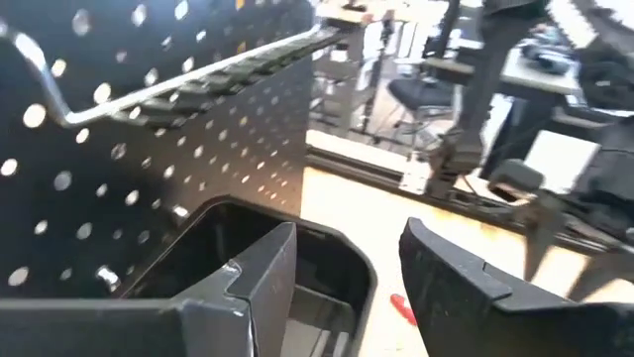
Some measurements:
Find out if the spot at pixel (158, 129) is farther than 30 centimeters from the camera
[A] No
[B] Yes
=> [A]
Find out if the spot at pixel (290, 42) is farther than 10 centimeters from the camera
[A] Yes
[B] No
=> [A]
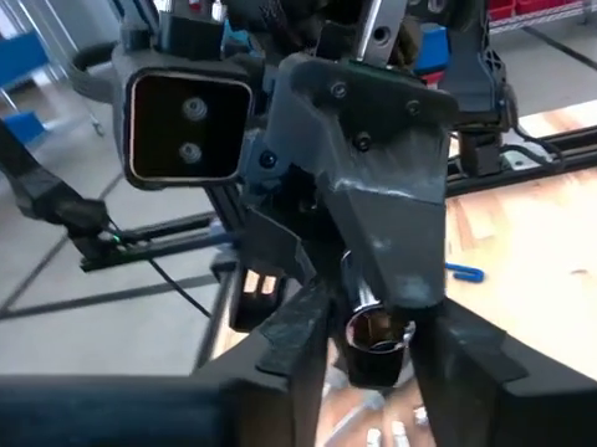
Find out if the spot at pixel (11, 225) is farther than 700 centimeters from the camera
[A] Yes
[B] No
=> [B]
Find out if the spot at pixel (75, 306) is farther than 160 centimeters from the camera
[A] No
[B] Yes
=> [B]
